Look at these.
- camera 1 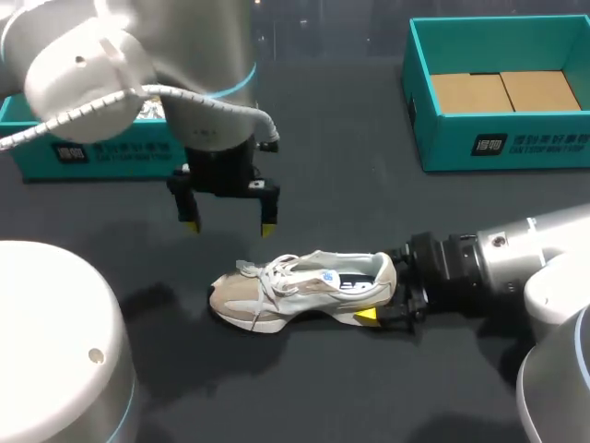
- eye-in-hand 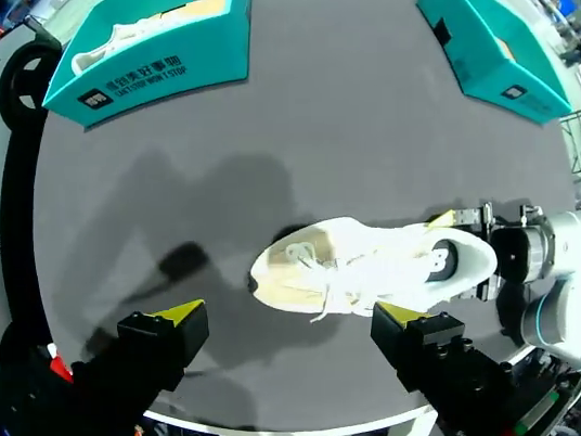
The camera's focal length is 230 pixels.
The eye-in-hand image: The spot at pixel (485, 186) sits 29.4 cm from the camera.
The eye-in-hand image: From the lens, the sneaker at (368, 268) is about 20.5 cm away.
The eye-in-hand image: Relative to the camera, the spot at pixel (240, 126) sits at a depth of 30.4 cm.
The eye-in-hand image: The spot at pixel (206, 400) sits 29.2 cm from the camera.
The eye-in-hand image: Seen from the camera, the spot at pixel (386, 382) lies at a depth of 28.9 cm.
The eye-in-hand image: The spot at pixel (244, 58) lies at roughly 26.4 cm from the camera.
